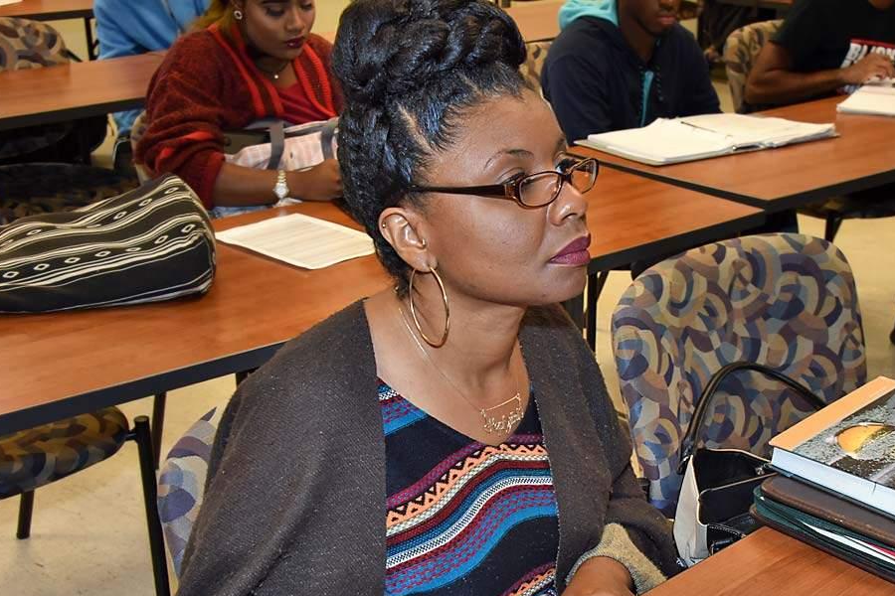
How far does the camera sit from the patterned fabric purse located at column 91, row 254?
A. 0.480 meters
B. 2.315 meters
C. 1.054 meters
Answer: B
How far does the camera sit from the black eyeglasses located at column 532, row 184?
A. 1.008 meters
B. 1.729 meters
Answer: B
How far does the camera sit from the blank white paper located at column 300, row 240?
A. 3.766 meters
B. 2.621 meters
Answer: B
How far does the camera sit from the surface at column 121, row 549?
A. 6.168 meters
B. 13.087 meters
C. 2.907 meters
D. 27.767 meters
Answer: C
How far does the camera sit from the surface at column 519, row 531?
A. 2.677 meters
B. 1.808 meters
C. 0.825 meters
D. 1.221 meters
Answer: B
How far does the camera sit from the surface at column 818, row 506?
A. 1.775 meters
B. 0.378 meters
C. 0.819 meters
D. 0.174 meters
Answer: A
